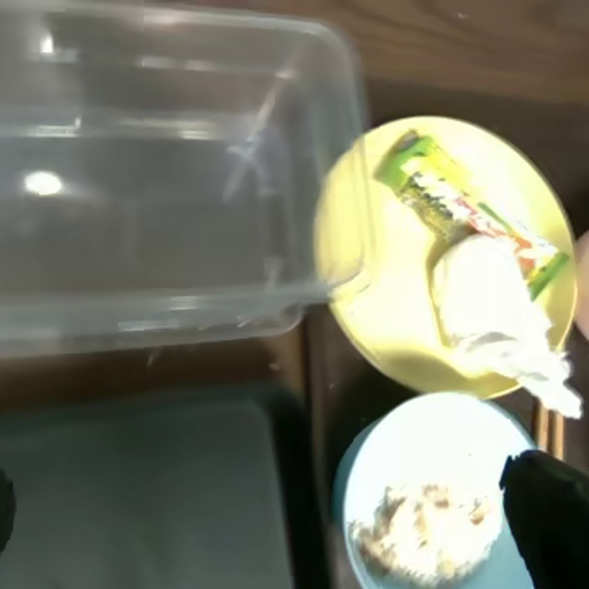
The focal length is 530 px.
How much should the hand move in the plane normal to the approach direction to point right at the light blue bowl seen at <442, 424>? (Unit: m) right: 0.109 meters, down: 0.127 meters
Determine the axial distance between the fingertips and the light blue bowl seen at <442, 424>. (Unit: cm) 16.9 centimeters
